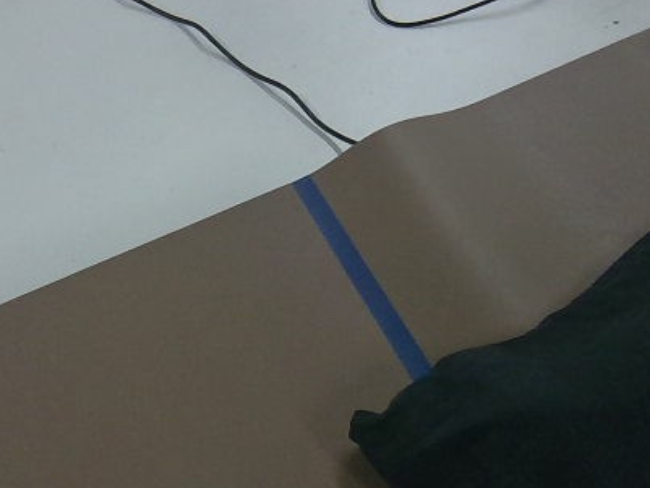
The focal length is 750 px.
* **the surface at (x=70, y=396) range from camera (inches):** 13
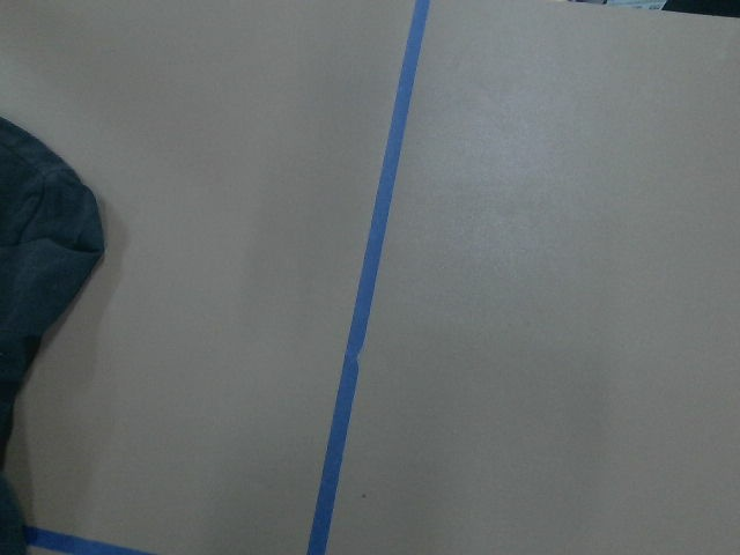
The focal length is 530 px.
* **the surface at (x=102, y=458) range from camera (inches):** 13
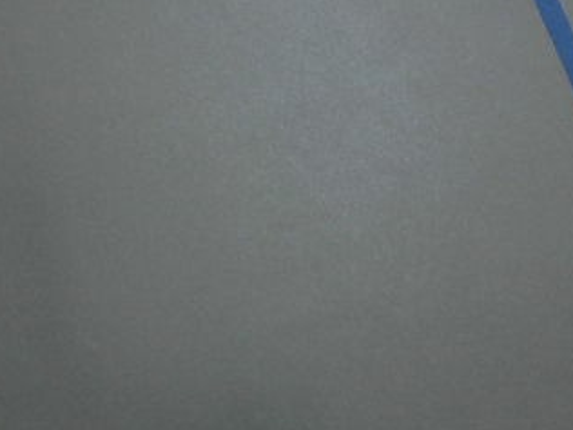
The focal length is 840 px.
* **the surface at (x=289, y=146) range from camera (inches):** 12
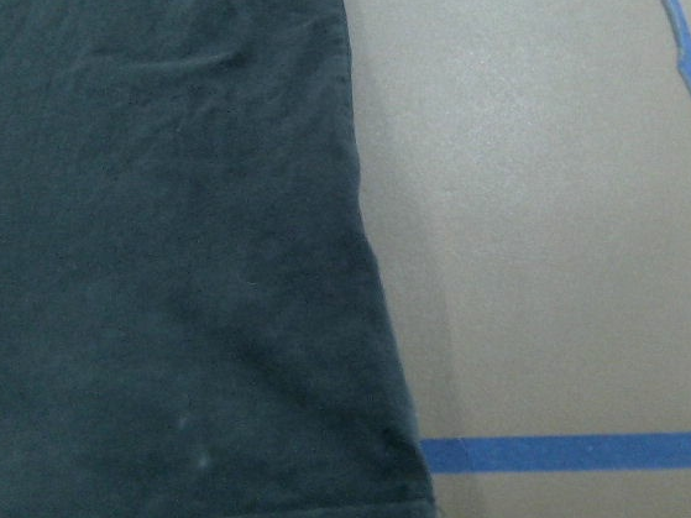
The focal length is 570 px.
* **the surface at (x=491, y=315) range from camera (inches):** 7
